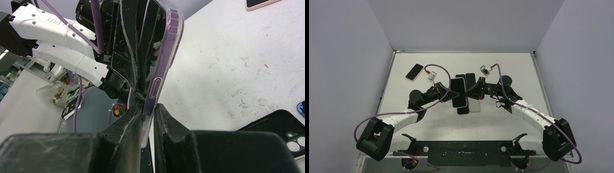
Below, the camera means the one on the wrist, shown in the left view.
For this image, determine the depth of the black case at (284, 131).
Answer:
~27.4 centimeters.
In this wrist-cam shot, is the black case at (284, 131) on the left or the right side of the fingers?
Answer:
Right.
